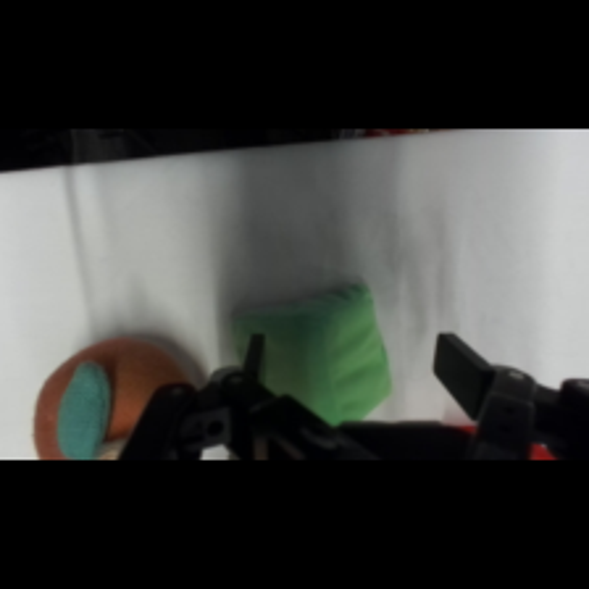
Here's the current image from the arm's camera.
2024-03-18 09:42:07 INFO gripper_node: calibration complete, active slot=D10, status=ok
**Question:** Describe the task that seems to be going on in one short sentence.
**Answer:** A robot gripper seems to be reaching for a soft object on a white surface.

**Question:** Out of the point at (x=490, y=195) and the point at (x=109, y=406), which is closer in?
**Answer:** The point at (x=109, y=406).

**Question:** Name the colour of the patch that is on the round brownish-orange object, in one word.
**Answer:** Teal

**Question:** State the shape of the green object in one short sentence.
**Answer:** The green object is roughly a cube.

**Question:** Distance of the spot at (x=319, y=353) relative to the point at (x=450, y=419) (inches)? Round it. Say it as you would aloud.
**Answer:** Five inches.

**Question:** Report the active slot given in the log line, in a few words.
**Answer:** Slot D10

